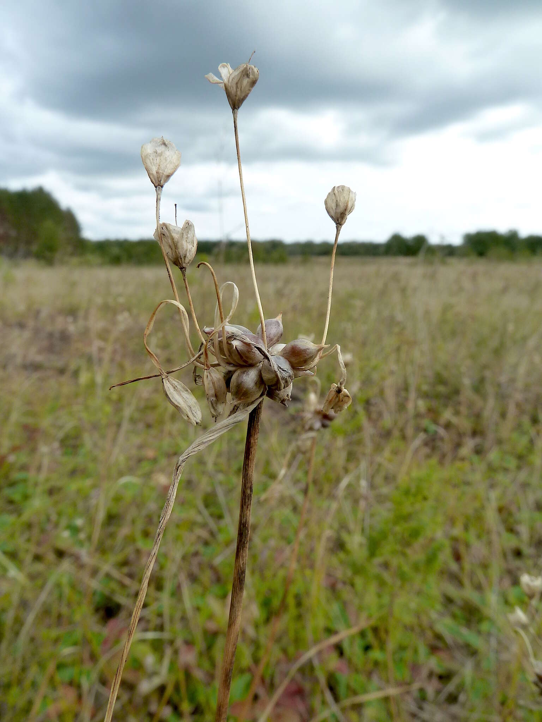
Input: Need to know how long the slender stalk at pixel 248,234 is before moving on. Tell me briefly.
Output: I'd guess 0.03 m.
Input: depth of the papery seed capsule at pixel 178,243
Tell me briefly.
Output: 0.07 m, roughly.
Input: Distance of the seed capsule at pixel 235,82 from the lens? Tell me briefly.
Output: 0.08 m.
